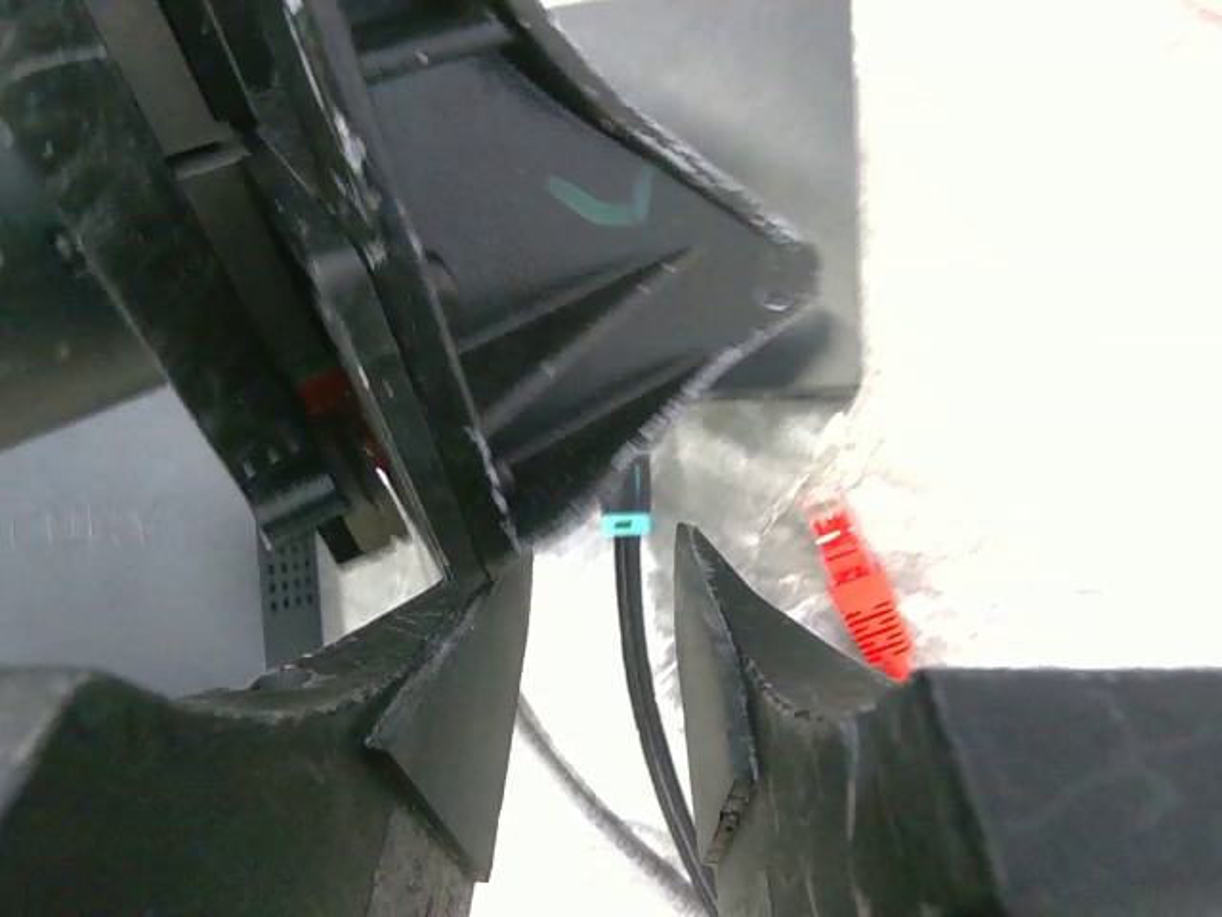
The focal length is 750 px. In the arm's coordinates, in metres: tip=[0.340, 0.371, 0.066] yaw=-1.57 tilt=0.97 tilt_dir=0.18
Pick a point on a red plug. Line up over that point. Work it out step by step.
Red plug: at (860, 583)
Spot straight below the gripper: (656, 538)
Gap right in the image ≈ 0.052 m
Gap up in the image ≈ -0.010 m
Image right, in the arm's axes = (cos(yaw), sin(yaw)) = (cos(-1.57), sin(-1.57)) = (0.001, -1.000)
Image up, in the arm's axes = (-sin(yaw), cos(yaw)) = (1.000, 0.001)
Move = gap right * image right + gap up * image up = 0.052 * (0.001, -1.000) + (-0.010) * (1.000, 0.001) = (-0.010, -0.052) m
Goal = tip + move = (0.340, 0.371) + (-0.010, -0.052) = (0.330, 0.319) m
Distance to move = sqrt((-0.010)^2 + (-0.052)^2) = 0.053 m
Already lined up (within 0.02 m)? 0.053 >= 0.02, so no
